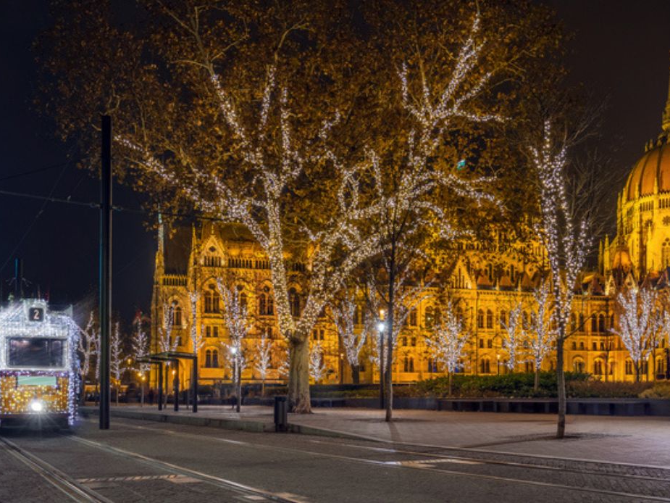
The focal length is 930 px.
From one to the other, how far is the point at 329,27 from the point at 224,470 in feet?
61.9

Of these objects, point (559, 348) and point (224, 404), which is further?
point (224, 404)

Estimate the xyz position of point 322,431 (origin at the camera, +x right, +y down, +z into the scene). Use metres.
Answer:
(-0.29, 4.33, 22.43)

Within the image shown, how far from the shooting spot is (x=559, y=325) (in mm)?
19130

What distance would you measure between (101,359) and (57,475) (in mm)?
10423

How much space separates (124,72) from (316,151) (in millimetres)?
6407

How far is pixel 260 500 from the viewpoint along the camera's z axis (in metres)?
10.3

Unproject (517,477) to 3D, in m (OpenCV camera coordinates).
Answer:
(2.45, 3.03, 12.42)

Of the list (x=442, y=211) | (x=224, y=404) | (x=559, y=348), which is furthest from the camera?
(x=224, y=404)

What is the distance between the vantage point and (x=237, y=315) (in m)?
77.6

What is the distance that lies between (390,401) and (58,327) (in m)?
9.19

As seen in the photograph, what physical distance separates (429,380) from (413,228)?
19.2 meters

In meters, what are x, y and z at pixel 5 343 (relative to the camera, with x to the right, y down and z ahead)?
(-8.52, 2.39, 24.39)

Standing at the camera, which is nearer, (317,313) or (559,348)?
(559,348)

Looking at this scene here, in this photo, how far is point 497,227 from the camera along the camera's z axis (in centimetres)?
2990

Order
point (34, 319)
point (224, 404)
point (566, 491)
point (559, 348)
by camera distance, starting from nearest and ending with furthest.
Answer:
point (566, 491), point (559, 348), point (34, 319), point (224, 404)

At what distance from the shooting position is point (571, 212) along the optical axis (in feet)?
68.5

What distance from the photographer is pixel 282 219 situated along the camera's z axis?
104 feet

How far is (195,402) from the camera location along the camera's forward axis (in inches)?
1525

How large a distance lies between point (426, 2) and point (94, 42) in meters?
10.1

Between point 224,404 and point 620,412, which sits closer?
point 620,412

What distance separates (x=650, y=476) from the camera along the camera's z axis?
1214 centimetres

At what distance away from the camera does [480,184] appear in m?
29.2
